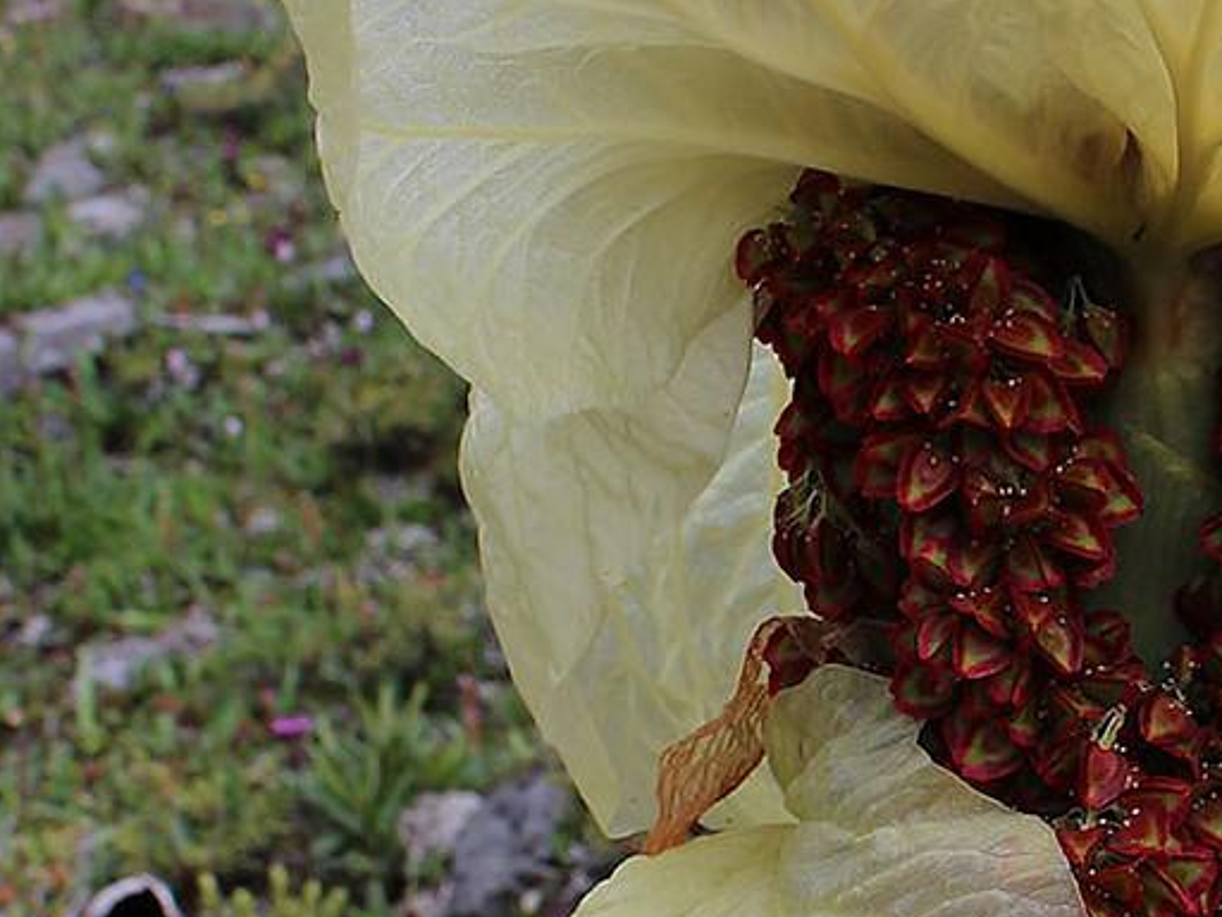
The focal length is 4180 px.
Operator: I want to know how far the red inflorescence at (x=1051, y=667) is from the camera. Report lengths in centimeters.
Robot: 40.1
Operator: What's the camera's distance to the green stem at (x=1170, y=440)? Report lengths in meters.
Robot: 0.412
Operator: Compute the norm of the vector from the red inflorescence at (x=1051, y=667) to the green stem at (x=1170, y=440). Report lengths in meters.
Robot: 0.027
